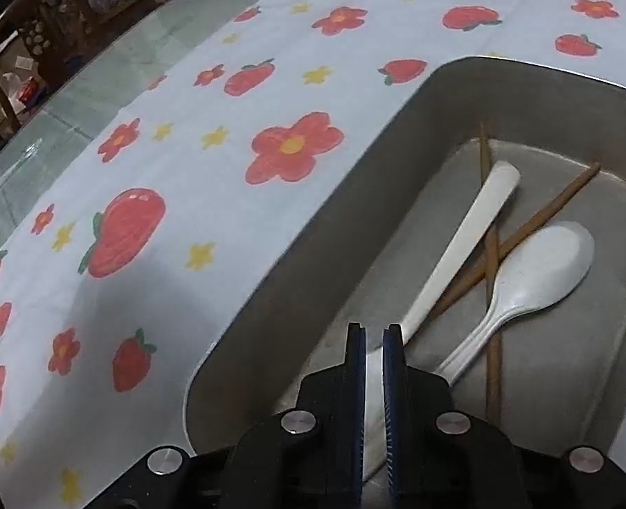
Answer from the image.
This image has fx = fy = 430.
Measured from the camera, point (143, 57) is 0.521 m away.
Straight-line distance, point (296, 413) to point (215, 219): 0.192 m.
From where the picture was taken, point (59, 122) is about 0.514 m away.
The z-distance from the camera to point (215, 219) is 0.258 m.
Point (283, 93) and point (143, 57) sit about 0.335 m from each other.
